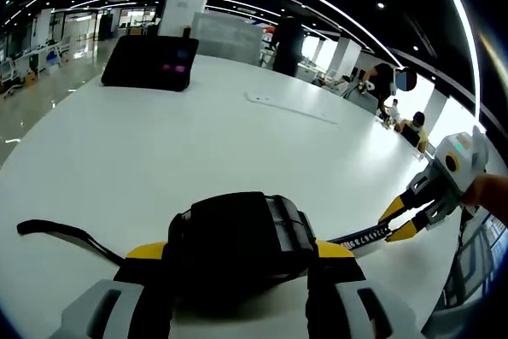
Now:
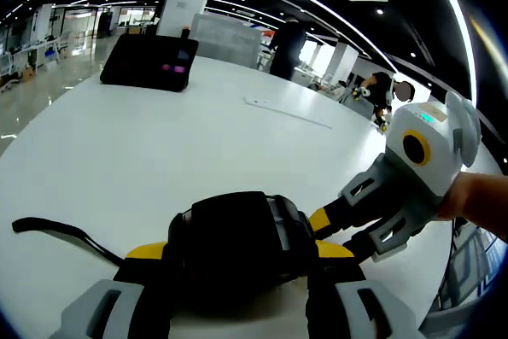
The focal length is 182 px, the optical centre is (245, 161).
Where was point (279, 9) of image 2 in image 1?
[281, 6]
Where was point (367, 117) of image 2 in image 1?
[372, 112]
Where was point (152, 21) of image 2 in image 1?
[153, 22]
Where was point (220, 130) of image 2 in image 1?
[222, 128]
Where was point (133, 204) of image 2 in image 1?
[135, 204]
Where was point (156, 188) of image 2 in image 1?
[157, 188]
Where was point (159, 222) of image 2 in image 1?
[159, 222]
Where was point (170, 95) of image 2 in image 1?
[171, 95]
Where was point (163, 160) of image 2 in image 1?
[164, 160]
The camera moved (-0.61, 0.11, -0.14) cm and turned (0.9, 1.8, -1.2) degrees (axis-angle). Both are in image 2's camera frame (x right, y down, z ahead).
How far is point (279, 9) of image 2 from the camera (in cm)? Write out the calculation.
In image 1: (281, 6)
Lens distortion: too large to triangulate
Depth ≈ 421.0 cm
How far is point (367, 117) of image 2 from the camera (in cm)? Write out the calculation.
In image 1: (372, 112)
Lens distortion: too large to triangulate
Depth ≈ 134.8 cm
